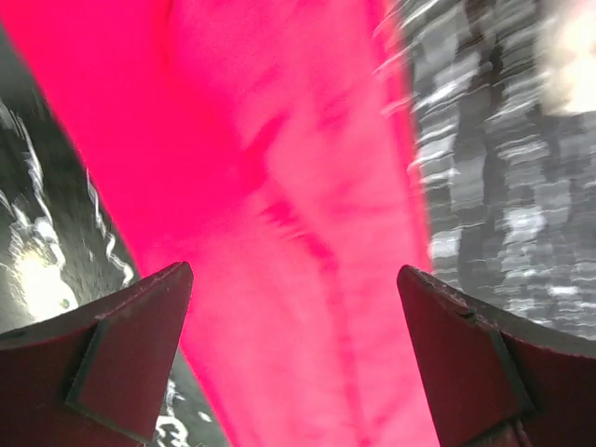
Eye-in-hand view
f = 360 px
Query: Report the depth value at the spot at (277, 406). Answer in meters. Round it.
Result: 0.30
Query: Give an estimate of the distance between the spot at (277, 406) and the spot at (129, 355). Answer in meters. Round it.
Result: 0.23
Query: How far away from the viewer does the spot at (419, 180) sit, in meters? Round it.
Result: 0.32
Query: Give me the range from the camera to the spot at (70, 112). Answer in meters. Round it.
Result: 0.20
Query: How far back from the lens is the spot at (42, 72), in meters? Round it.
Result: 0.19
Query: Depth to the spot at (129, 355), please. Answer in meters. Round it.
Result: 0.10
